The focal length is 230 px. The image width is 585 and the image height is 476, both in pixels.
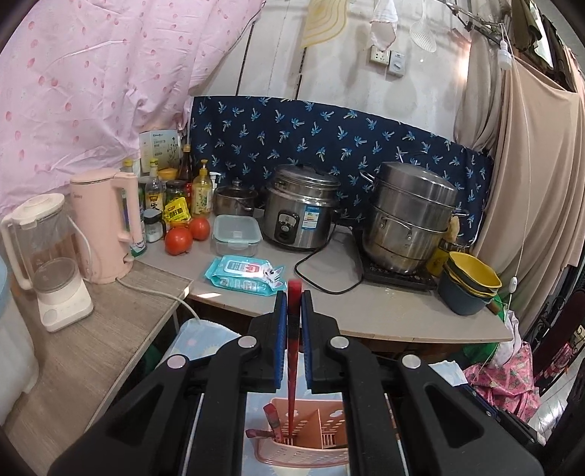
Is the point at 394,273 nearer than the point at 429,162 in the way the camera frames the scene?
Yes

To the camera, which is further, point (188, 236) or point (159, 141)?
point (159, 141)

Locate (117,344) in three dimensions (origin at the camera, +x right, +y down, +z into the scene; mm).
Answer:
(-309, 189, 288)

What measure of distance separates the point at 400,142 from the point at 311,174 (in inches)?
17.48

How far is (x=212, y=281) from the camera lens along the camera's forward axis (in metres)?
0.538

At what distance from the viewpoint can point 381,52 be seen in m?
0.739

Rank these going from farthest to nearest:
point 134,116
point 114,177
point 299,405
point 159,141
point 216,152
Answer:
1. point 216,152
2. point 159,141
3. point 134,116
4. point 114,177
5. point 299,405

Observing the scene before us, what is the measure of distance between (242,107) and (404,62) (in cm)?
78.0

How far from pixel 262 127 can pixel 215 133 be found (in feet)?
0.735

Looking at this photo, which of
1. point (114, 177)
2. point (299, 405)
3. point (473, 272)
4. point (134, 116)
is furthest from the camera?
point (473, 272)

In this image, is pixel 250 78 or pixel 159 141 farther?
pixel 250 78

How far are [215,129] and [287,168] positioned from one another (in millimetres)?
464

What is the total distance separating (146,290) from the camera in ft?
1.380

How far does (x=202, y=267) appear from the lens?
60.2 centimetres

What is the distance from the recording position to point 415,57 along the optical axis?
2.448ft

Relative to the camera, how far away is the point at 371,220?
709 millimetres

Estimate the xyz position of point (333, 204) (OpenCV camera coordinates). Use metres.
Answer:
(0.137, -0.113, 0.757)

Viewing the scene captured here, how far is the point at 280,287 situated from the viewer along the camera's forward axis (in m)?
0.564

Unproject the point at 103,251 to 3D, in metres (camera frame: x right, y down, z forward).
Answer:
(-0.411, 0.030, 0.381)

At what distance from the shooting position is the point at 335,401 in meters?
0.219

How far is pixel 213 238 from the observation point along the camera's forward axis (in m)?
0.647

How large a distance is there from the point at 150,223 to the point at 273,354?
0.708 meters

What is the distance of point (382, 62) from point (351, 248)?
0.854 m
